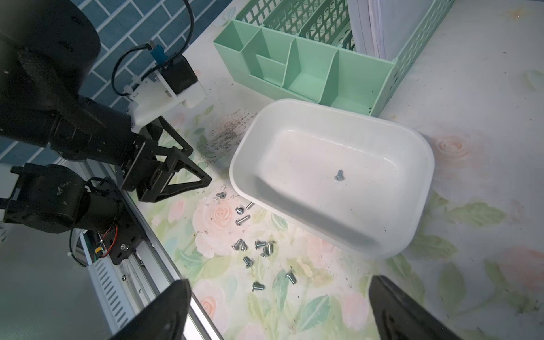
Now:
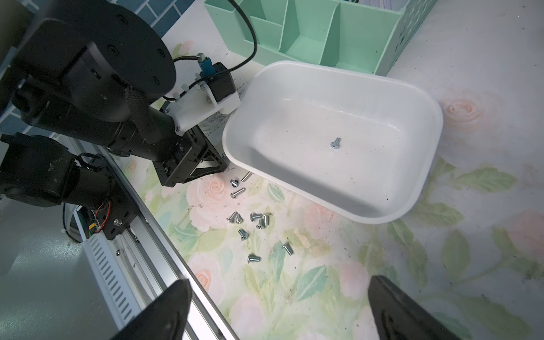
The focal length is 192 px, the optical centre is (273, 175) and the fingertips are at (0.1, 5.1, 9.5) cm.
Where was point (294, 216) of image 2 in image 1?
[297, 245]
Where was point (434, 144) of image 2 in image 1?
[428, 181]
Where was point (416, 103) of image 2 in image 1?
[408, 143]
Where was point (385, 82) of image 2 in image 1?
[380, 123]
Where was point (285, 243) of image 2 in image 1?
[288, 272]
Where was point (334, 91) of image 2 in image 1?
[334, 127]
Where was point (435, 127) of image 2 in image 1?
[427, 167]
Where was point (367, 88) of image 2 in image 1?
[363, 127]
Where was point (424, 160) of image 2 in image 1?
[419, 196]
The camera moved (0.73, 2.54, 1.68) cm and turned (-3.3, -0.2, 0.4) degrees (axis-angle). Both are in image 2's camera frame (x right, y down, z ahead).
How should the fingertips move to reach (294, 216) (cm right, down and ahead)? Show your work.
In image 1: (297, 245)
Lens distortion: small, but non-square pixels can throw off triangulation
Depth by eye ≈ 27.6 cm
Right of the camera ≈ 3.1 cm
Down from the camera ≈ 5.6 cm
Offset = (right, down, depth) - fingertips = (3.1, 5.6, 27.6) - (0.1, 5.1, 9.5) = (3.0, 0.5, 18.1) cm
Would closing now pinch that exact spot? no
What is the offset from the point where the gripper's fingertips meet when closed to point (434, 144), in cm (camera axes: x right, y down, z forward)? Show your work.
In image 1: (428, 181)
Lens distortion: small, but non-square pixels can throw off triangulation
Depth by eye ≈ 19.3 cm
Right of the camera ≈ 16.3 cm
Down from the camera ≈ -2.9 cm
Offset = (right, down, depth) - fingertips = (16.3, -2.9, 19.3) - (0.1, 5.1, 9.5) = (16.2, -8.0, 9.8) cm
Would closing now pinch that exact spot? no
